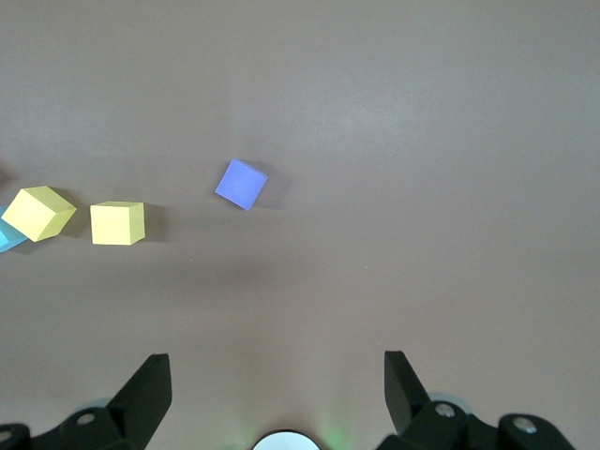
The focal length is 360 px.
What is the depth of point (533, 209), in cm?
63.6
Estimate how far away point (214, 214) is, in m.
0.63
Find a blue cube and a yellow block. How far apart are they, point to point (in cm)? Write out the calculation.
Blue cube: at (240, 187), depth ≈ 56.0 cm
Yellow block: at (38, 211), depth ≈ 56.0 cm
Offset across the image ≈ 31.7 cm
Depth offset = 56.0 - 56.0 = 0.0 cm
Straight-line distance = sqrt(offset across the image^2 + depth offset^2) = sqrt(31.7^2 + 0.0^2) = 31.7 cm
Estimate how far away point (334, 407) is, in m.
0.71
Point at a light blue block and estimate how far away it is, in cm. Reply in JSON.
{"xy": [11, 238], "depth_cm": 57.2}
